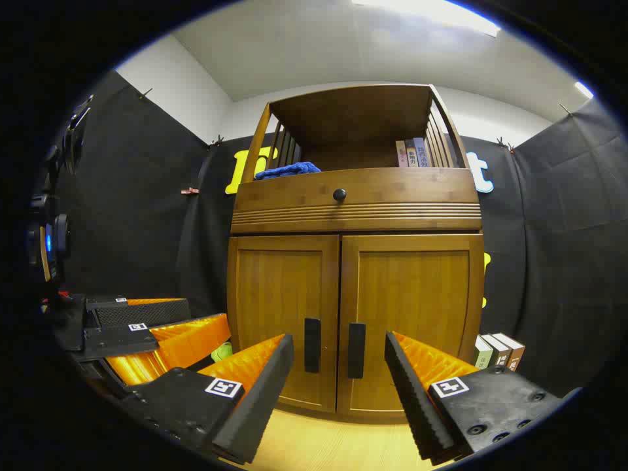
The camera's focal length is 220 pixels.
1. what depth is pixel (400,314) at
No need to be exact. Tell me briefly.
The camera is 13 inches from pixel (400,314).
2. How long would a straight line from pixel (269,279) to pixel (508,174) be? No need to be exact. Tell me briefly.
Roughly 51 inches in a straight line.
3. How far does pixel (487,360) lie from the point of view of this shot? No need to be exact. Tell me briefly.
Roughly 12 inches from the viewpoint.
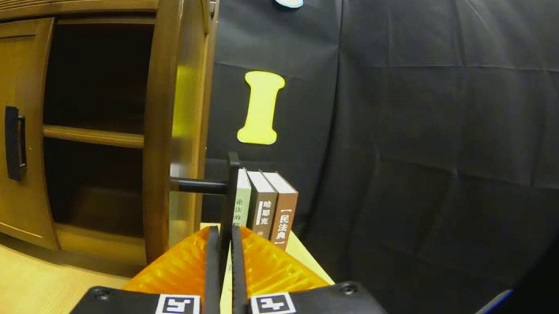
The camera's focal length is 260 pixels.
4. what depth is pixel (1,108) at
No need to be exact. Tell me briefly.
The camera is 9 inches from pixel (1,108).
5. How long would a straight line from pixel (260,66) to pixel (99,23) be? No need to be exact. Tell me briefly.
Roughly 28 inches in a straight line.
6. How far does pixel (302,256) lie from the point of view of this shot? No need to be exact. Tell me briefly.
Roughly 26 inches from the viewpoint.
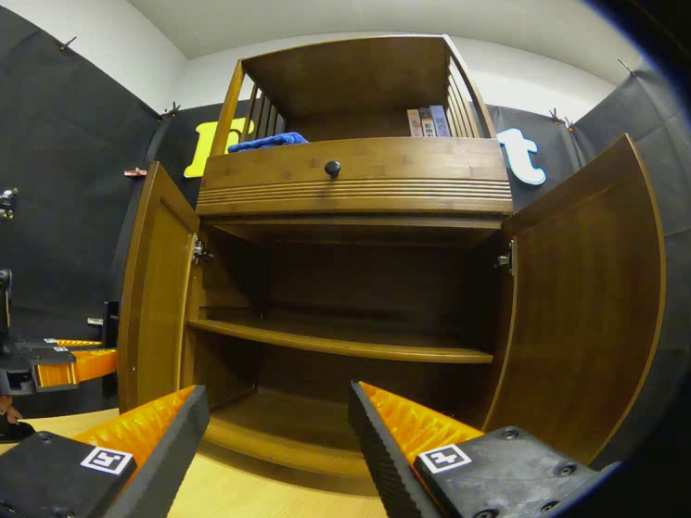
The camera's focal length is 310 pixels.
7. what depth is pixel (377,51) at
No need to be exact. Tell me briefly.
The camera is 24 inches from pixel (377,51).
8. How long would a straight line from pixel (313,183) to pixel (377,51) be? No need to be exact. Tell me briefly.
Roughly 21 inches in a straight line.
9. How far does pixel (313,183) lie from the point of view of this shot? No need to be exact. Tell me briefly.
Roughly 19 inches from the viewpoint.
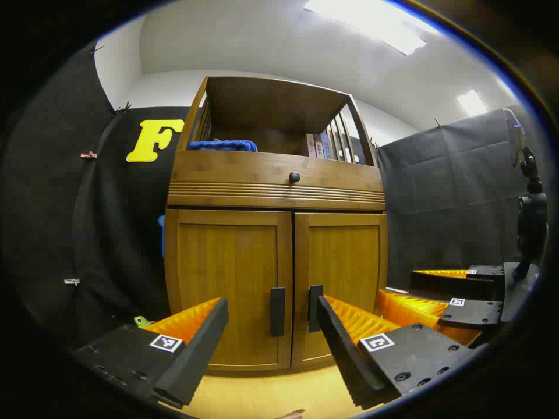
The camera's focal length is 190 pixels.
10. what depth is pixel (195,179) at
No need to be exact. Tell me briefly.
The camera is 15 inches from pixel (195,179).
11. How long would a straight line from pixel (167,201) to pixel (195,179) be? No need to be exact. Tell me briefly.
Roughly 3 inches in a straight line.
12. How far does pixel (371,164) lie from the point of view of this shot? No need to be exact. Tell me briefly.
Roughly 21 inches from the viewpoint.
